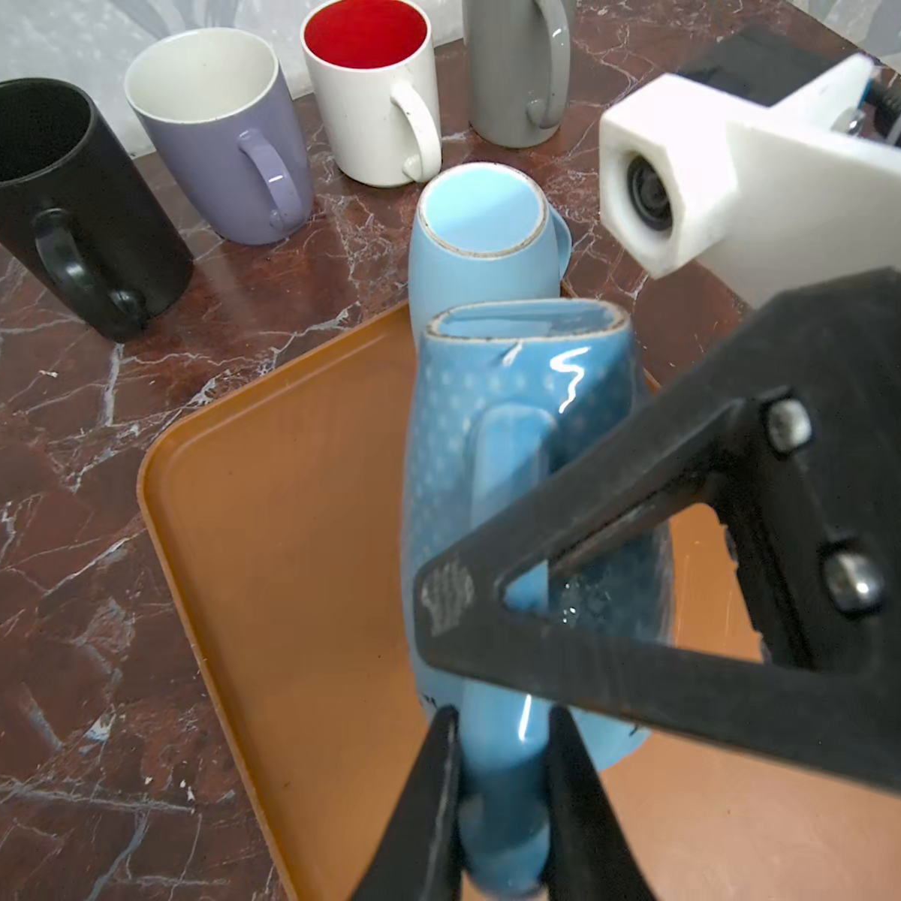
Query: At a constant speed, which of the pale blue mug at (480, 225) or the blue dotted mug at (523, 483) would the camera reach sooner if heading straight for it?
Result: The blue dotted mug
Query: If the robot shifts sideways to the camera's left, does it go toward or away from the orange tray at (272, 545)?
Result: Toward
Query: Trimming the picture strip by strip from its top, does the pale blue mug at (480, 225) survive longer than the blue dotted mug at (523, 483)?
Result: No
